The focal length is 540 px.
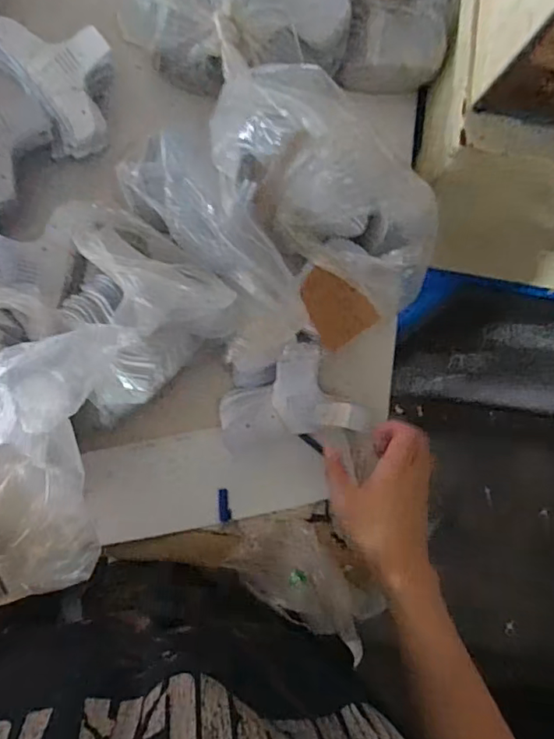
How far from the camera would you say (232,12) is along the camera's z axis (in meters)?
0.552

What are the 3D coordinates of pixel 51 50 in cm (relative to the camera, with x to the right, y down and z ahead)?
(-22.4, -31.5, 54.2)

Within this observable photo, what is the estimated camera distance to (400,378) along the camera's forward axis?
1.530 metres

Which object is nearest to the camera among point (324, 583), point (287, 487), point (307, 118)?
point (307, 118)

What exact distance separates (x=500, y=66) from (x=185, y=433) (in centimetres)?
45.8

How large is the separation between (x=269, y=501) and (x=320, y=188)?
1.325 ft

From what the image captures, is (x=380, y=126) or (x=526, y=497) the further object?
(x=526, y=497)

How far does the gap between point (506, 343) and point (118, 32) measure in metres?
0.870

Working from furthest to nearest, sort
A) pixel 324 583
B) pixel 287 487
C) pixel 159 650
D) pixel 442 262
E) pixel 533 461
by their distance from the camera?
1. pixel 533 461
2. pixel 442 262
3. pixel 287 487
4. pixel 324 583
5. pixel 159 650

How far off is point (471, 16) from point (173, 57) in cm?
31.2

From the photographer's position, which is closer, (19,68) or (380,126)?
(19,68)

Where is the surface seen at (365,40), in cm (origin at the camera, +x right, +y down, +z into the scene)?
(9.8, -36.3, 61.9)

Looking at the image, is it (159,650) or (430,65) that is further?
(430,65)

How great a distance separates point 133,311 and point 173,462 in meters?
0.190

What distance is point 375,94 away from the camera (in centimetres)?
64.6

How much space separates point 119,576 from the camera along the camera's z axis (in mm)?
494

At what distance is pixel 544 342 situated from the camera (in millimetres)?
1057

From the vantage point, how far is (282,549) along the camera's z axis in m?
0.534

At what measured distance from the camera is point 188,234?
0.483m

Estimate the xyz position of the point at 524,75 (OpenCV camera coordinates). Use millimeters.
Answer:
(215, -255, 488)

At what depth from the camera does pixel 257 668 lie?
344mm

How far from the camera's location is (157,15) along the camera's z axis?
576 mm

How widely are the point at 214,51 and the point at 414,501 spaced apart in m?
0.499
